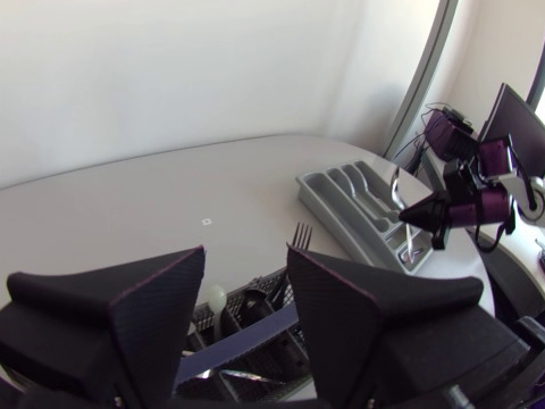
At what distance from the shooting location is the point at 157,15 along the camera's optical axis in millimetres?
396

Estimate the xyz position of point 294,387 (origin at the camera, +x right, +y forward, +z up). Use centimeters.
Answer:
(3.2, 24.8, -21.7)

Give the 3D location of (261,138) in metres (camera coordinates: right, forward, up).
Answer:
(-0.033, 0.819, 0.216)

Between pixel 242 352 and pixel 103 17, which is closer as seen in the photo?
pixel 242 352

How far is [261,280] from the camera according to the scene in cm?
33.2

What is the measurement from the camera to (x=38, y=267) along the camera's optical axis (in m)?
0.323

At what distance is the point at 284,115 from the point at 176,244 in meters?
0.572

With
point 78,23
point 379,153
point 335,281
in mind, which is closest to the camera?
point 335,281

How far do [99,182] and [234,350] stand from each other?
535 mm

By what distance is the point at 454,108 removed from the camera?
5.270 feet

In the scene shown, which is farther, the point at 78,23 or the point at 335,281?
the point at 78,23

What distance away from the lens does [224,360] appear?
6.58 inches

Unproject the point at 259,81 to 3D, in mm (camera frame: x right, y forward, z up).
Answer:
(-32, 678, 352)

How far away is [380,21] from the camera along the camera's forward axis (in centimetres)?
73.9

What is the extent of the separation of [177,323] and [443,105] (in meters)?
1.645

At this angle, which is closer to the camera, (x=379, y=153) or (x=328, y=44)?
(x=328, y=44)

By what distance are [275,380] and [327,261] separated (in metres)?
0.324

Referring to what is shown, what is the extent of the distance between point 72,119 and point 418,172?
169.4 cm

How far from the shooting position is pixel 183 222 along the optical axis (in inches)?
20.03

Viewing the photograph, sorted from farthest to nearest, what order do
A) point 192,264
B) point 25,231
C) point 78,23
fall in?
1. point 25,231
2. point 78,23
3. point 192,264

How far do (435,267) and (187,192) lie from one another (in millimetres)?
679

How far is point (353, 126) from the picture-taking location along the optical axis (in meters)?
1.120

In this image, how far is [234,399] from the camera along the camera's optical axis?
0.741 ft
